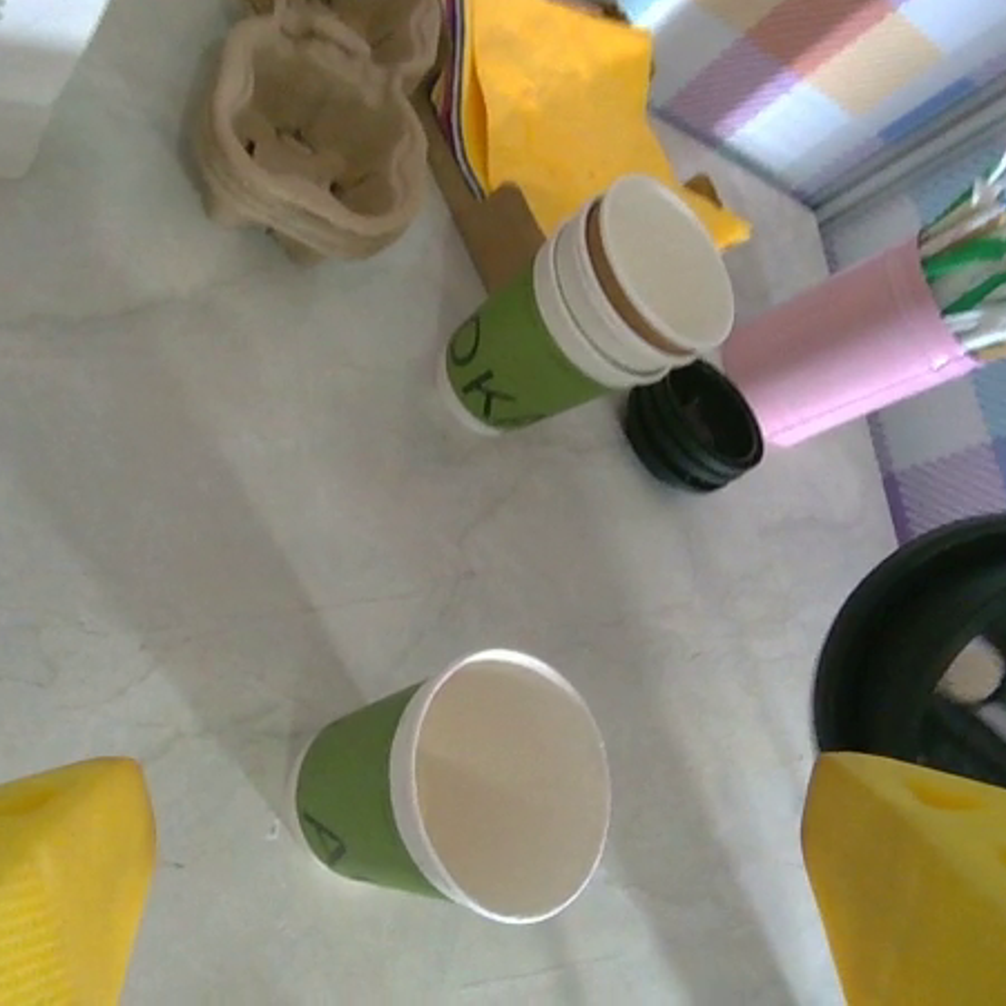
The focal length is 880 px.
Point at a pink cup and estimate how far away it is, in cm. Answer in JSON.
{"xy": [866, 342], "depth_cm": 59.3}
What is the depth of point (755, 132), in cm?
82.6
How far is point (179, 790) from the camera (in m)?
0.329
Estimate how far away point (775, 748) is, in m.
0.561
